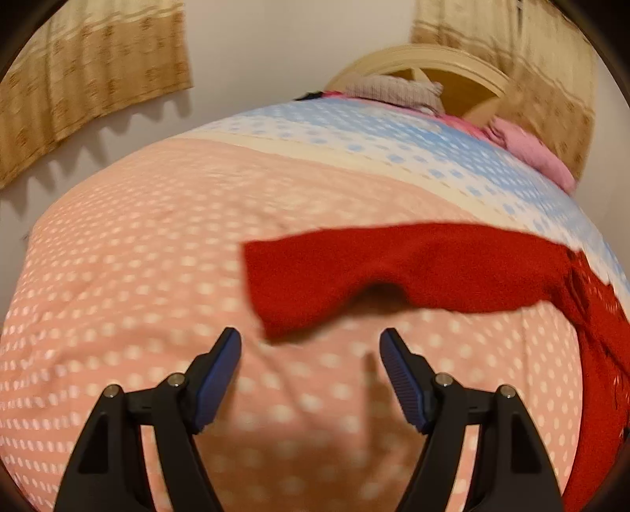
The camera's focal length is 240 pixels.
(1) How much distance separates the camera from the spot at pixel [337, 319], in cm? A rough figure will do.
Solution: 15 cm
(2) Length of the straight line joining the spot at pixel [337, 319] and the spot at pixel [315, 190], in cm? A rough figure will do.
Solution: 17 cm
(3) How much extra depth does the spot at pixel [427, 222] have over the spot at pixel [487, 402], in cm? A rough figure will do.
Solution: 17 cm
